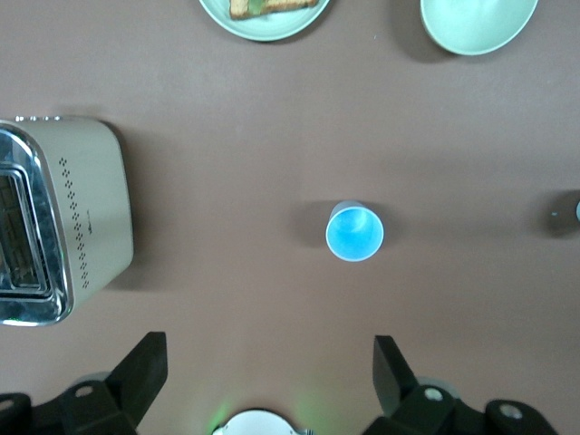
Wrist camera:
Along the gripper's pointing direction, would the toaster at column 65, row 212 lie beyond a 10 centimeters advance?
Yes.
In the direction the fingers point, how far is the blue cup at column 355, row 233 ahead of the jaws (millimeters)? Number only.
386
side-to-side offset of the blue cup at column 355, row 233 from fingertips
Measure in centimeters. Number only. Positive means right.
10.7
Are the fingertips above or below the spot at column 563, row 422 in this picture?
Above.
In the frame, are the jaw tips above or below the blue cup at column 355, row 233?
Below.
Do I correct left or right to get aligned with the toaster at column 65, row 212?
left
